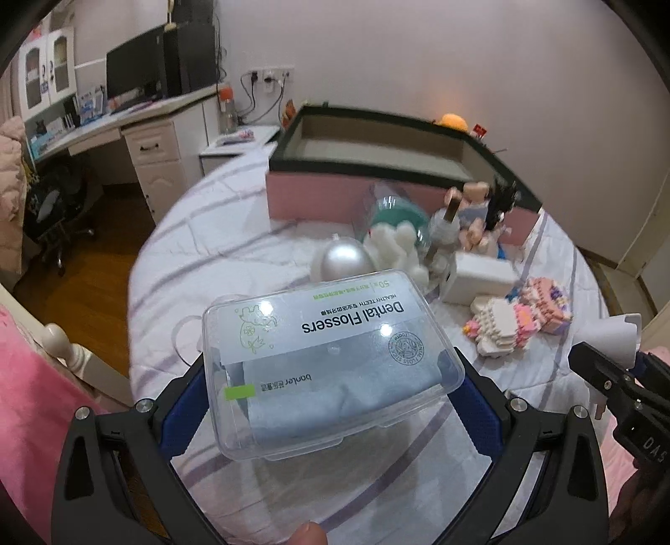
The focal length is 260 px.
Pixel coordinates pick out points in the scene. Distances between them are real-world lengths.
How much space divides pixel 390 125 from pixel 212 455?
45.5 cm

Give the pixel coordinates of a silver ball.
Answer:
[343, 262]

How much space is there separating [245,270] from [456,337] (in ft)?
0.520

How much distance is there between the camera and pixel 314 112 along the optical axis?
350 millimetres

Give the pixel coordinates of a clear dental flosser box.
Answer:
[331, 361]

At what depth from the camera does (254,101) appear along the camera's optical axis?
112.9cm

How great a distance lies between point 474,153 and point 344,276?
0.347m

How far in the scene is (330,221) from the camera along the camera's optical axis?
0.230 metres

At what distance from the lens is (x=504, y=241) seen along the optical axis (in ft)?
0.770

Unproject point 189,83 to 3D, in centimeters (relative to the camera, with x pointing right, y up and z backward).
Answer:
(-63.1, 87.3, -79.5)

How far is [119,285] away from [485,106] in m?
2.168

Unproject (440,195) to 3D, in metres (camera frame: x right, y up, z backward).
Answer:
(0.097, 0.070, -0.203)

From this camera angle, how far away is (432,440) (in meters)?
0.113

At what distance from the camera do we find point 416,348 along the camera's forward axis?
0.089 meters

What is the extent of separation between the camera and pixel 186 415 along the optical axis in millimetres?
71

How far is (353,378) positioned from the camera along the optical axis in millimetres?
81

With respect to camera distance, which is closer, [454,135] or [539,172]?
[454,135]

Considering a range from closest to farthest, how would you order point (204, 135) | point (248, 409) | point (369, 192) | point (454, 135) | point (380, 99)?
point (248, 409), point (369, 192), point (454, 135), point (204, 135), point (380, 99)

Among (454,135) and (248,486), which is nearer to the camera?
(248,486)

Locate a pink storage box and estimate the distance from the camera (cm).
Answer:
(376, 167), 19.3 cm
